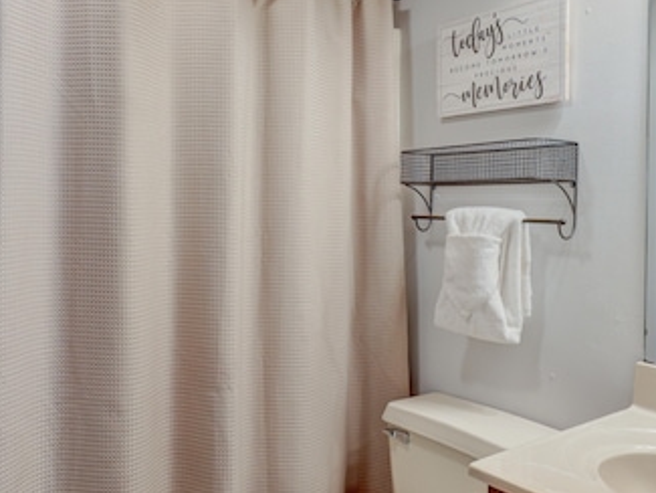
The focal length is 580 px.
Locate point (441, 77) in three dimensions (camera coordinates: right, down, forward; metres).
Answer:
(0.33, -0.50, 1.74)

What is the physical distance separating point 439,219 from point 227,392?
2.62ft

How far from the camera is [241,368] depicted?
1.52 metres

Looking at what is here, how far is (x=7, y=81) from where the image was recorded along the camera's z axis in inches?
45.8

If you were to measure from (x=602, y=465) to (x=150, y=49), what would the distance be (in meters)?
1.29

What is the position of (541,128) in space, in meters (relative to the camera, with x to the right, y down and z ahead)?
(0.54, -0.30, 1.52)

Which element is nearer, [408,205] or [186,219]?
[186,219]

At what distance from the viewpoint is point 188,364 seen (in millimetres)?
1488

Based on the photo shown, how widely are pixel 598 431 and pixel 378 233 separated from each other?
2.67ft

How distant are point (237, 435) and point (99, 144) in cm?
80

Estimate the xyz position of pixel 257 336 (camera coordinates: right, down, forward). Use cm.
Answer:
(-20, 24, 161)

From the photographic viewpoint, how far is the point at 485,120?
165 cm

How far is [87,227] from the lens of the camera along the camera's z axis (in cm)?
130

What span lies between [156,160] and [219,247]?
26 centimetres

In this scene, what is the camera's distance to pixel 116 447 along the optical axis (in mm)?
1333

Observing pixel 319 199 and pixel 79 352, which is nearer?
pixel 79 352

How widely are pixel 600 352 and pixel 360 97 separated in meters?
0.96

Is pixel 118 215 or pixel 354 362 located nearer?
pixel 118 215

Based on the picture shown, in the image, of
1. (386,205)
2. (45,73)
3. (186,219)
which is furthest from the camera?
(386,205)

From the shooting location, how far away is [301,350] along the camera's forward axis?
162cm

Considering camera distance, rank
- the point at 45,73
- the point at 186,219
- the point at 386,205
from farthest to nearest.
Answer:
the point at 386,205
the point at 186,219
the point at 45,73

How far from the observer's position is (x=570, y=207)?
4.84 feet

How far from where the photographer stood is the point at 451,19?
67.5 inches
